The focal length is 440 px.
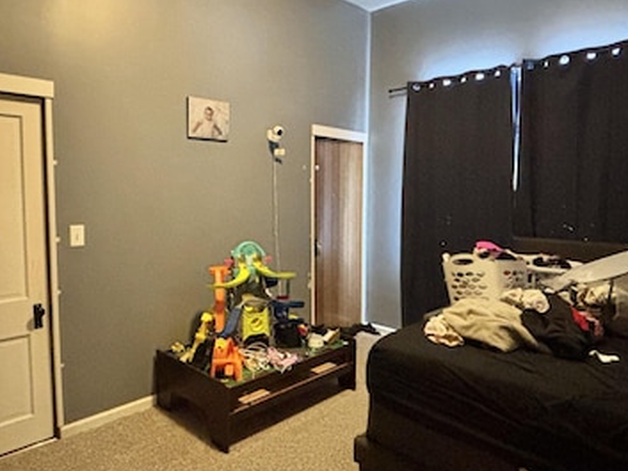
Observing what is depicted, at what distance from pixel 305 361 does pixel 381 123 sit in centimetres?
248

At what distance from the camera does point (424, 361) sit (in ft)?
6.40

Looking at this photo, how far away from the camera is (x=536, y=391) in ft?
5.52

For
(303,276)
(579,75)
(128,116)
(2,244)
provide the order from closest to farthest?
(2,244) < (128,116) < (579,75) < (303,276)

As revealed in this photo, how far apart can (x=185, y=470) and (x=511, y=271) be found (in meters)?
2.26

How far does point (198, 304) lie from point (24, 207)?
1.27 m

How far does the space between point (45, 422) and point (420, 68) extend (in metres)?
3.87

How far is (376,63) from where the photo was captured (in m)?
4.23

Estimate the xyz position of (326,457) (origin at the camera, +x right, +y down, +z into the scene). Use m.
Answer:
(0.05, 1.18, 2.37)

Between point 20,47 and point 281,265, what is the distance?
227 centimetres

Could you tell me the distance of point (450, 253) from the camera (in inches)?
149

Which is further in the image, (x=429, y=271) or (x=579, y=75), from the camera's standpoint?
(x=429, y=271)

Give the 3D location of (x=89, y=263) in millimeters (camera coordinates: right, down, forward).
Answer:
(-1321, 162, 2452)

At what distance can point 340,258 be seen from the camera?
13.9 ft

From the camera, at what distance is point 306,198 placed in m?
3.74

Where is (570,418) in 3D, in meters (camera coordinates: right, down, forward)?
(0.86, 0.62, 1.59)

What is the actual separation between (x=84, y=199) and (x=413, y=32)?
124 inches

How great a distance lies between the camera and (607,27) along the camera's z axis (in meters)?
3.06

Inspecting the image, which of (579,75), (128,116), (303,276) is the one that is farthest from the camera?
(303,276)

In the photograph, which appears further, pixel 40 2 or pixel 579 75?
pixel 579 75

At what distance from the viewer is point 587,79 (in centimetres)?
310

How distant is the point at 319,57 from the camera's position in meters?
3.73
